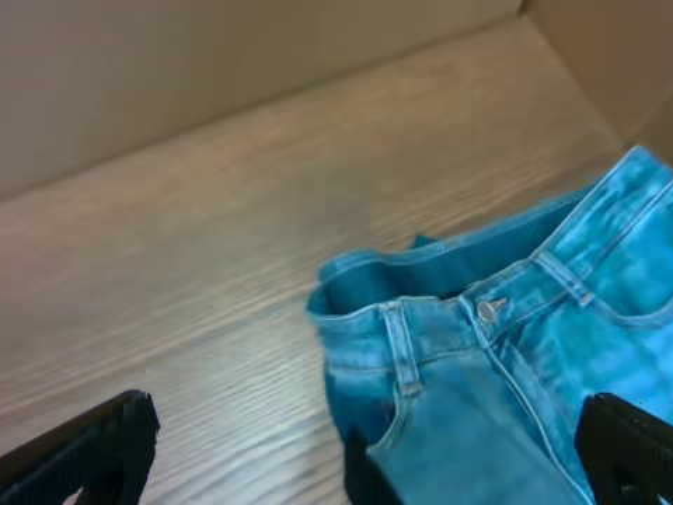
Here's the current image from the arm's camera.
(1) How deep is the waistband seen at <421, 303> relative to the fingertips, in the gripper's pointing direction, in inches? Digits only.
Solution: 6.0
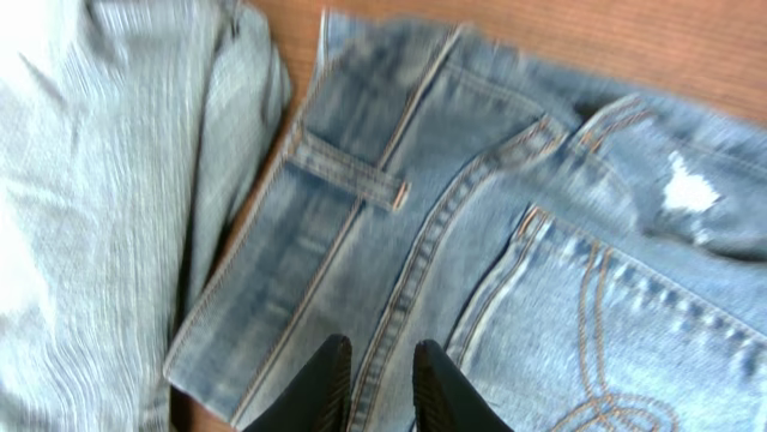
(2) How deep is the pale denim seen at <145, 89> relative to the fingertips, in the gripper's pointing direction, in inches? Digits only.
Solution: 3.7
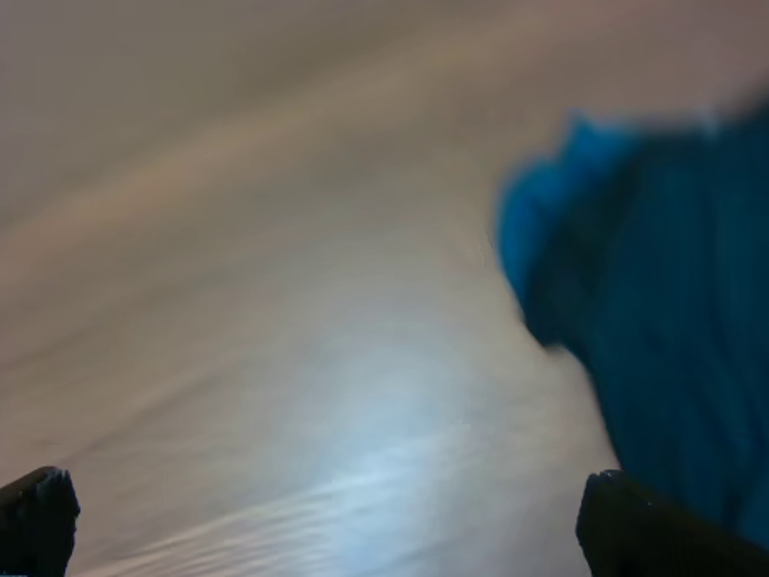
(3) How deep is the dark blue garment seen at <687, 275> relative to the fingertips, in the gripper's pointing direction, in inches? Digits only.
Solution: 12.1
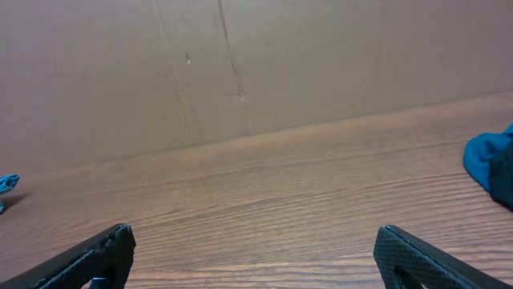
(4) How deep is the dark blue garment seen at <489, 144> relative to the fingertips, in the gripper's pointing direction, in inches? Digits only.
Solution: 10.5
